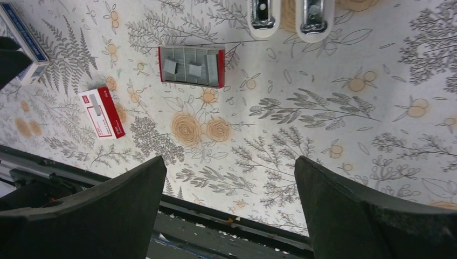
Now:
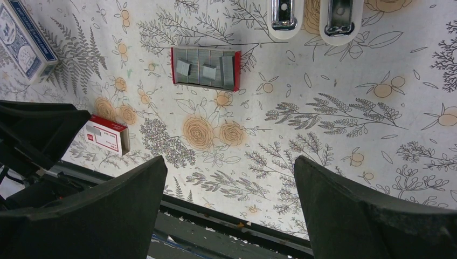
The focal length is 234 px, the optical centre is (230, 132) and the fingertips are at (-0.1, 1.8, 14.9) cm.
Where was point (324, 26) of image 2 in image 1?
[300, 24]
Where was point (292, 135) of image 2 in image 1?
[275, 129]
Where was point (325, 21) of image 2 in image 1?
[301, 19]
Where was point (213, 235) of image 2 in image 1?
[203, 231]
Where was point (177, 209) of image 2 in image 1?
[167, 207]
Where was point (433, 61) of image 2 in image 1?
[399, 57]
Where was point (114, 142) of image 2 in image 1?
[105, 141]
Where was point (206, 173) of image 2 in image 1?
[195, 169]
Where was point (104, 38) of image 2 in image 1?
[94, 39]
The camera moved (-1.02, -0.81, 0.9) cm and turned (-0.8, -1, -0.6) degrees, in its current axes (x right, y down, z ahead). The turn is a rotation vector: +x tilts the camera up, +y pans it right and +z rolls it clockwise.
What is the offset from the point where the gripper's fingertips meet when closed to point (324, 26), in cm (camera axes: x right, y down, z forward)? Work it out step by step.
Same point in image 1: (300, 24)
Lens distortion: small
Without the rotation = (300, 24) rotated by (0.8, 1, 0.6) degrees = (306, 20)
Shift in x = 306 - 324 = -18 px
Pixels from centre = 306 - 230 = 76 px
Depth = (focal length * move right - pixels from centre * move ahead) / shift = (234 * (-1.02) - 76 * 0.9) / (-18) = (-238.68 - 68.4) / (-18) = -307.08 / (-18) = 17.1 cm
Right of the camera = (x - centre x) * depth / focal length = (324 - 230) * 17.1 / 234 = 6.9 cm
Down from the camera = (y - centre y) * depth / focal length = (26 - 132) * 17.1 / 234 = -7.7 cm
From the fingertips = (right, down, depth) - fingertips = (6.9, -7.7, 17.1) - (-0.1, 1.8, 14.9) = (7.0, -9.5, 2.2) cm
Would closing now pinch that exact spot? no
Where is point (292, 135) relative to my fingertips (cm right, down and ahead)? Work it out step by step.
Same point in image 1: (275, 129)
Lens distortion: small
Without the rotation = (275, 129) rotated by (0.8, 1, 0.6) degrees = (279, 126)
Shift in x = 279 - 292 = -13 px
Pixels from centre = 279 - 230 = 49 px
Depth = (focal length * move right - pixels from centre * move ahead) / shift = (234 * (-1.02) - 49 * 0.9) / (-13) = (-238.68 - 44.1) / (-13) = -282.78 / (-13) = 21.8 cm
Right of the camera = (x - centre x) * depth / focal length = (292 - 230) * 21.8 / 234 = 5.8 cm
Down from the camera = (y - centre y) * depth / focal length = (135 - 132) * 21.8 / 234 = 0.3 cm
From the fingertips = (right, down, depth) - fingertips = (5.8, 0.3, 21.8) - (-0.1, 1.8, 14.9) = (5.9, -1.5, 6.9) cm
Would closing now pinch that exact spot? no
